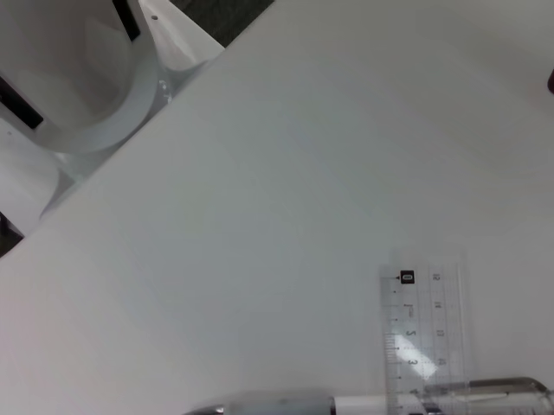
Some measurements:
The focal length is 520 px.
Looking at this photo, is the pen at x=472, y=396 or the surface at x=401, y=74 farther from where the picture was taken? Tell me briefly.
The surface at x=401, y=74 lies farther out.
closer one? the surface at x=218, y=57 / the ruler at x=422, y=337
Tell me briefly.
The ruler at x=422, y=337 is the nearer one.
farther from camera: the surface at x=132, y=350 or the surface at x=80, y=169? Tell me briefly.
Looks like the surface at x=80, y=169.
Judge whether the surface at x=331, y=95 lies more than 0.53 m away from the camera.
no
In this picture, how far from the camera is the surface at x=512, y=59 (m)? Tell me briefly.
0.231 m from the camera.
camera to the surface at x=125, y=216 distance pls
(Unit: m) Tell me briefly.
The surface at x=125, y=216 sits about 0.214 m away.
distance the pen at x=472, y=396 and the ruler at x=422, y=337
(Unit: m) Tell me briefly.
Approximately 0.027 m.
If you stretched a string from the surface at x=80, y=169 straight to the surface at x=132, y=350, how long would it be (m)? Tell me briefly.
Roughly 0.489 m.
